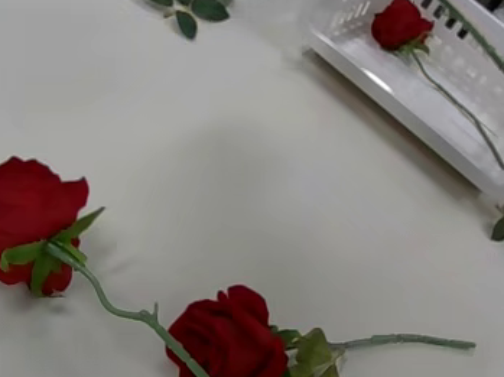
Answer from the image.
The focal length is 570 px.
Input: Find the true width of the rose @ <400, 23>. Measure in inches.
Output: Roughly 2.9 in
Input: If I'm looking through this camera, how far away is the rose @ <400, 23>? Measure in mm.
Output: Roughly 814 mm
